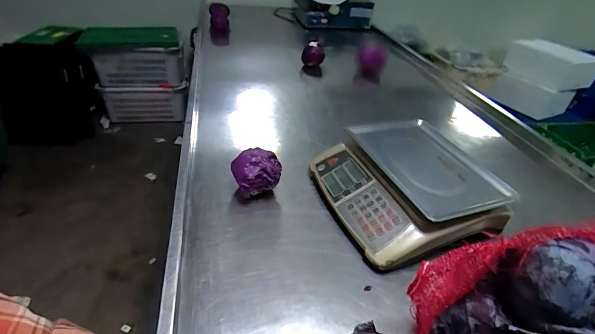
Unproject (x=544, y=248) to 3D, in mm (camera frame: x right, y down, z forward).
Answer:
(314, 103, 419)

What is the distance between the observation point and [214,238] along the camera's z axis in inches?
25.32

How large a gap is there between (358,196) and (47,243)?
4.518 feet

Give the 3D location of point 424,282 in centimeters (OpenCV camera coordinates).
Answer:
(16.6, 15.1, 43.2)

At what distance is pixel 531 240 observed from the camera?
0.425m

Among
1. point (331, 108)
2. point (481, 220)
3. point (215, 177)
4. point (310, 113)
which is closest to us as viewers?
point (481, 220)

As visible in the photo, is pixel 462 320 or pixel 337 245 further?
pixel 337 245

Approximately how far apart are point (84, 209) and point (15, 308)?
144.3cm

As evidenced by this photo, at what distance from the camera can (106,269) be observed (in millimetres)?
1337

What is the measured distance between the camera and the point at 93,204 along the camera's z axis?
5.212 ft

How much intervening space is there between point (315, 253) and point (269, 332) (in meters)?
0.179

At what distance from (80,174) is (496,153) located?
6.177 feet

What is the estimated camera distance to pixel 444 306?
444 mm

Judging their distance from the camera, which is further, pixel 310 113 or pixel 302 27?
pixel 302 27

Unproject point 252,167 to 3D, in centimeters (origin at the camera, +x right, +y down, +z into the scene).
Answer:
(-9.7, 0.1, 70.4)

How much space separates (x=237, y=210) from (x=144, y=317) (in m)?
0.884

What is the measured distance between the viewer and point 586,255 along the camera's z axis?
0.400 meters

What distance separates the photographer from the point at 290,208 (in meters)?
0.728

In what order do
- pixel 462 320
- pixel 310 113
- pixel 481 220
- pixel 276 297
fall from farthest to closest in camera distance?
pixel 310 113
pixel 481 220
pixel 276 297
pixel 462 320

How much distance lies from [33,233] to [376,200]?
148.4cm

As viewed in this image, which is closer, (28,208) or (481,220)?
(481,220)

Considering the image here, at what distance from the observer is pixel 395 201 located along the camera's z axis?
0.698 metres

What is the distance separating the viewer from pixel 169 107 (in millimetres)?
2062
